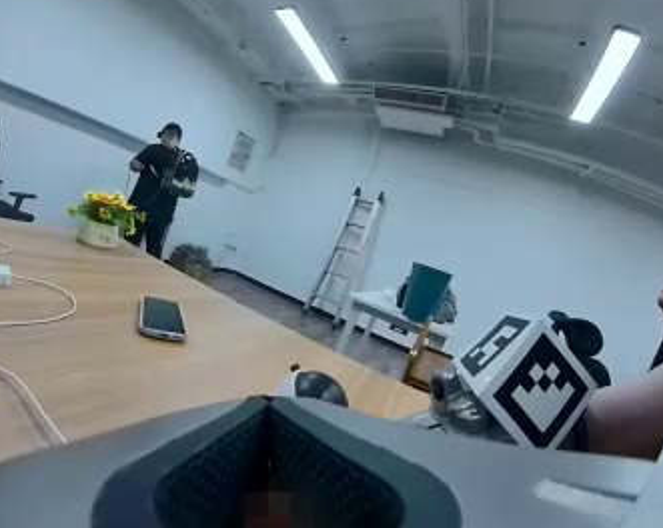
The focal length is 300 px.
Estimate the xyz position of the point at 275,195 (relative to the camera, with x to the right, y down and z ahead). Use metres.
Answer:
(-0.853, -1.083, 4.583)

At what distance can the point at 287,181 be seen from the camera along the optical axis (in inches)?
179.37

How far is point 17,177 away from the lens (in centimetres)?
171.7

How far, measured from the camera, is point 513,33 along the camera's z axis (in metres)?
2.393

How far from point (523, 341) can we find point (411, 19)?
11.613 ft

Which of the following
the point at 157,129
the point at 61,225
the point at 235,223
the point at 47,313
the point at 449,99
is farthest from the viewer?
the point at 235,223

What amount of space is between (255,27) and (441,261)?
12.108 feet

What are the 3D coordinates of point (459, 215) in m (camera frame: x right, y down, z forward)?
(1.638, -0.606, 3.807)

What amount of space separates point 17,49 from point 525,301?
18.699 ft

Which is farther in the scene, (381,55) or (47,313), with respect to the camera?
(381,55)

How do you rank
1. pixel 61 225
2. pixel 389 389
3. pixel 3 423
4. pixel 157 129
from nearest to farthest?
pixel 3 423 < pixel 389 389 < pixel 61 225 < pixel 157 129

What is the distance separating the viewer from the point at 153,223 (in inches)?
95.24

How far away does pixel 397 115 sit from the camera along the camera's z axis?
11.642 feet

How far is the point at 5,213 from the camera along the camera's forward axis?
1335 mm

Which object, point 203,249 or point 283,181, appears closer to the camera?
point 203,249

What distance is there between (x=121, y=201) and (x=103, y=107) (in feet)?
8.078

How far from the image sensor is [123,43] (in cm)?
207.6

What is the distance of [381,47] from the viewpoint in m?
3.134

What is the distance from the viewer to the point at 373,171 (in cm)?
418.8

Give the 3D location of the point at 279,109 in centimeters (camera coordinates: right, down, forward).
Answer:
(-77.9, -255.3, 456.4)

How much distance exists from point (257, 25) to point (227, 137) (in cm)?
151.0

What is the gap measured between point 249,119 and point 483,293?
392.3 cm

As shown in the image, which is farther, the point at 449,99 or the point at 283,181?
the point at 283,181
